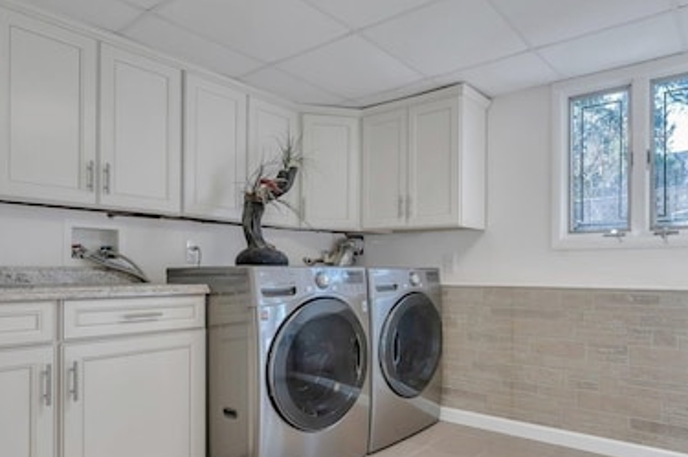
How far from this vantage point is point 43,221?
251 centimetres

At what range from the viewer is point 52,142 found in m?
2.36

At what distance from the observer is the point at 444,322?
123 inches

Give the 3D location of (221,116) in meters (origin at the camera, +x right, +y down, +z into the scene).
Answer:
(-0.69, -0.65, 2.96)

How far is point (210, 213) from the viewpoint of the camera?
2.85m

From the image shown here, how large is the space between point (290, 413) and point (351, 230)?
1606 mm

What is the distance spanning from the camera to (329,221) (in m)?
3.35

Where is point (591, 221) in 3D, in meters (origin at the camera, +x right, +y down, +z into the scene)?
(1.60, -0.05, 2.68)

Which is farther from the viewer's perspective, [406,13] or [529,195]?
[529,195]

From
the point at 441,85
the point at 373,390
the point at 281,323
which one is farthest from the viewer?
the point at 441,85

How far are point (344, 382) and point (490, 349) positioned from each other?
1089 mm

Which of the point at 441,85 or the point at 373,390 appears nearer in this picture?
the point at 373,390

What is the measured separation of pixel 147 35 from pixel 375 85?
4.17 feet

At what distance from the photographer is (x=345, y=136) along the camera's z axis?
346 cm

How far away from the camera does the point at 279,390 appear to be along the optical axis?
2099 millimetres

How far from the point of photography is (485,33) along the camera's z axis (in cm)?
234

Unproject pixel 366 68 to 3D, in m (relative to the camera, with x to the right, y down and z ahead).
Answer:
(0.17, -0.94, 2.83)

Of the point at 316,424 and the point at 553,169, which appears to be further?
the point at 553,169

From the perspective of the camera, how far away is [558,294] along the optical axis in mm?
2586

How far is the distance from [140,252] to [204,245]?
38 centimetres

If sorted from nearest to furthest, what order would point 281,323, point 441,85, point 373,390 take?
point 281,323 → point 373,390 → point 441,85

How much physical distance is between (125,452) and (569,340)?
92.1 inches

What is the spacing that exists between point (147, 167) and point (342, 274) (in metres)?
1.16
